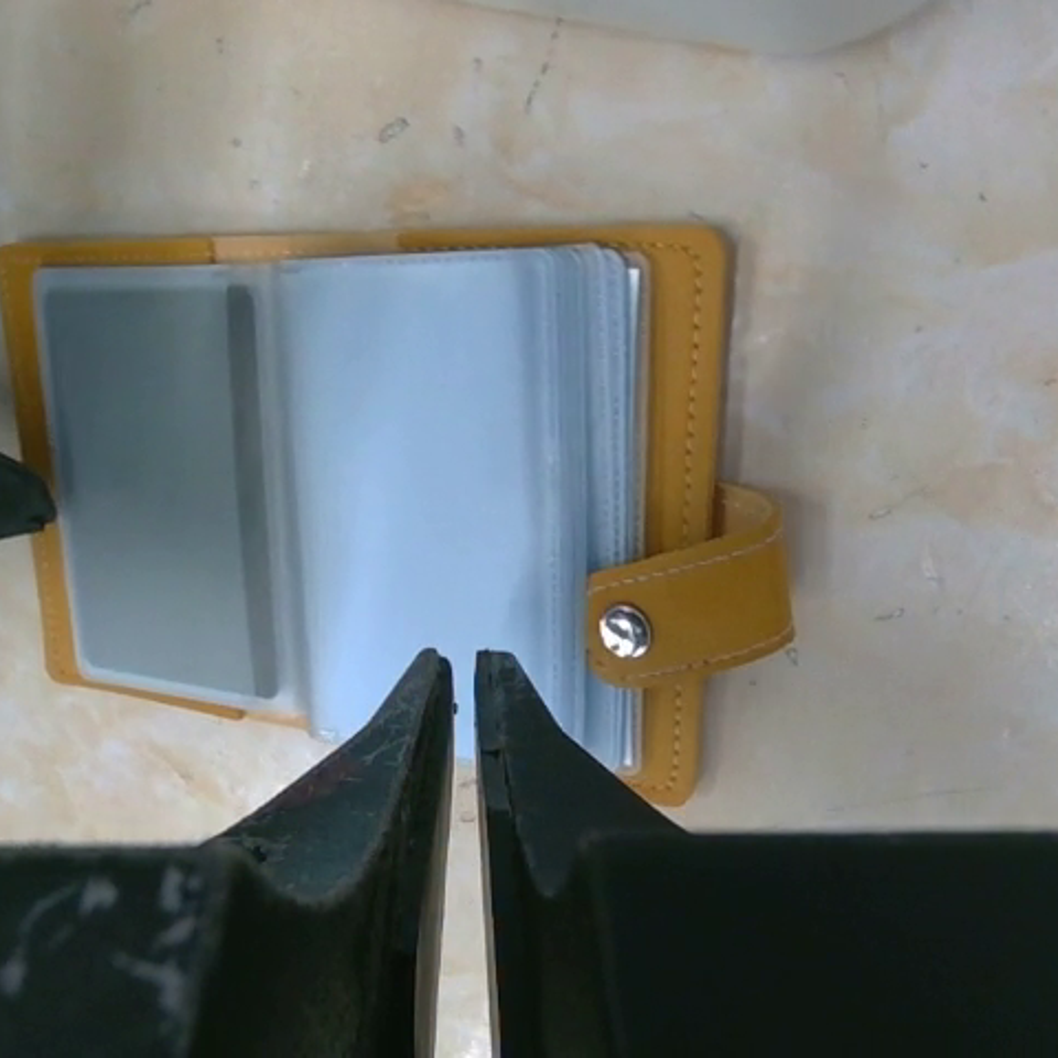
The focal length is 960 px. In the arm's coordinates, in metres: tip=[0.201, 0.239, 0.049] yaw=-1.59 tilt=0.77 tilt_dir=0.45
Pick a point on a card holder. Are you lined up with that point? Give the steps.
Card holder: at (708, 640)
Going straight down, the gripper lands at: (522, 626)
Gap right in the image ≈ 0.032 m
Gap up in the image ≈ 0.001 m
Image right, in the arm's axes = (cos(yaw), sin(yaw)) = (cos(-1.59), sin(-1.59)) = (-0.019, -1.000)
Image up, in the arm's axes = (-sin(yaw), cos(yaw)) = (1.000, -0.019)
Move = gap right × image right + gap up × image up = 0.032 × (-0.019, -1.000) + 0.001 × (1.000, -0.019) = (0.000, -0.032) m
New position = tip + move = (0.201, 0.239) + (0.000, -0.032) = (0.201, 0.207) m
Distance to move = √(0.000² + (-0.032)²) = 0.032 m
Lined up (within 0.02 m)? 0.032 ≥ 0.02, so no
